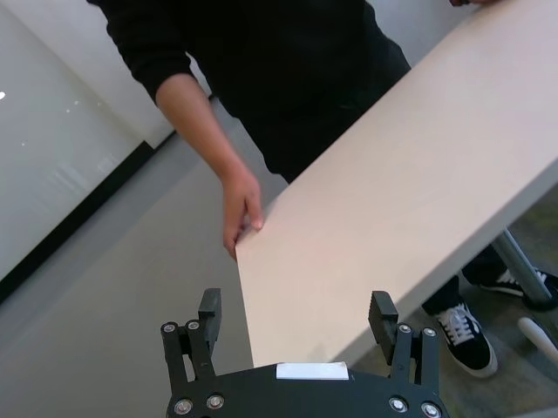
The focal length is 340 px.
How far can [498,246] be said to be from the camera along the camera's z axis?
18.34 inches

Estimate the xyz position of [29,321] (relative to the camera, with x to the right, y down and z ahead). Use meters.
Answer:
(-0.890, 0.396, 1.226)

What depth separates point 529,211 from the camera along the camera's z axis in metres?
1.160

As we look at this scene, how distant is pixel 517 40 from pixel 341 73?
0.986 ft

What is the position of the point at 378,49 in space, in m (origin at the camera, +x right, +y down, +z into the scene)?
(0.203, -0.320, 0.665)

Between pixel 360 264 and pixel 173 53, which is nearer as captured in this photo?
pixel 360 264

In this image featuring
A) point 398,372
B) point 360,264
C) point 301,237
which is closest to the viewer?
point 398,372

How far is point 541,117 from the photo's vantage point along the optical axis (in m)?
0.268

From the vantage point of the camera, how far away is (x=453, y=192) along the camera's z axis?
0.278 meters

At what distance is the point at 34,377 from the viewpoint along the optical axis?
4.226 feet

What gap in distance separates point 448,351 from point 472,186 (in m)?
0.940

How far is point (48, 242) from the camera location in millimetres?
1167

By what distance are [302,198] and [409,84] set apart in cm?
25.3

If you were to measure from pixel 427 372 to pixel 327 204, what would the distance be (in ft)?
1.047

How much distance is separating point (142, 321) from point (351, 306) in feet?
4.106

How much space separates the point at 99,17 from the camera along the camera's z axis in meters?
1.004

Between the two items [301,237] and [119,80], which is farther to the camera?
[119,80]

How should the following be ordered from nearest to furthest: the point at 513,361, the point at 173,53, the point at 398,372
1. the point at 398,372
2. the point at 173,53
3. the point at 513,361

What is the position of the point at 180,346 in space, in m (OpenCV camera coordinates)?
(-0.038, 0.055, 0.139)

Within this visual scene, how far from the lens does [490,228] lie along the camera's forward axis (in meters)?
0.232

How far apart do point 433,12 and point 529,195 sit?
4.190 feet

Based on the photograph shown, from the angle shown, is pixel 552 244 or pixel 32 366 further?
pixel 32 366

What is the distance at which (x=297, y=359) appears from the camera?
263 mm
